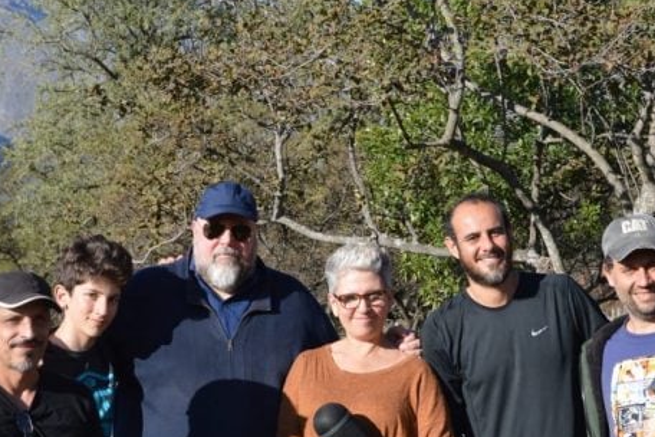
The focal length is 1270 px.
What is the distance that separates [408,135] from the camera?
325 inches

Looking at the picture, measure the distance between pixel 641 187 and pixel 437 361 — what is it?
14.7 ft

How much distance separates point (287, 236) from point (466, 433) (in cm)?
1074

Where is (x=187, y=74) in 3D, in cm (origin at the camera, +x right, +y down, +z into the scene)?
(-90, -93, 827)

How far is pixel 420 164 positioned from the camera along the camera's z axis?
917cm

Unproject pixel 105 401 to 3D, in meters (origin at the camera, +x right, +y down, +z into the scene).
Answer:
(-0.71, 0.59, 4.08)

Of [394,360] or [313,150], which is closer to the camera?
[394,360]

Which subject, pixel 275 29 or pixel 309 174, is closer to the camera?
pixel 275 29

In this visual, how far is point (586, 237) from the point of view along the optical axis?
34.2ft

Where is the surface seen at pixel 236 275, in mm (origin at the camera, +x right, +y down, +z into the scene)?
(-287, 179, 4009)

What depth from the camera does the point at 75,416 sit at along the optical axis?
11.6ft

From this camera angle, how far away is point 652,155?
25.5 ft

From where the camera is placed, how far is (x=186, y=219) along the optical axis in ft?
31.7

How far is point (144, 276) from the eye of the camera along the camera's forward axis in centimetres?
421

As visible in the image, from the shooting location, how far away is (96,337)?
3974 millimetres

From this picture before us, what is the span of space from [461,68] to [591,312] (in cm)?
340

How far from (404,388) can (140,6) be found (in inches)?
797

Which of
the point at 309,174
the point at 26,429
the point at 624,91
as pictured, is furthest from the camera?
the point at 309,174

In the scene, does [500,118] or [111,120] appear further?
[111,120]

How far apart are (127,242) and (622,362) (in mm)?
12031

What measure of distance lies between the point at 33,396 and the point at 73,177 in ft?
58.4

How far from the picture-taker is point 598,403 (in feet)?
12.1

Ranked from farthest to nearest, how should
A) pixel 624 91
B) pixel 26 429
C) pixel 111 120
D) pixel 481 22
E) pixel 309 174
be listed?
pixel 111 120 > pixel 309 174 > pixel 624 91 > pixel 481 22 > pixel 26 429
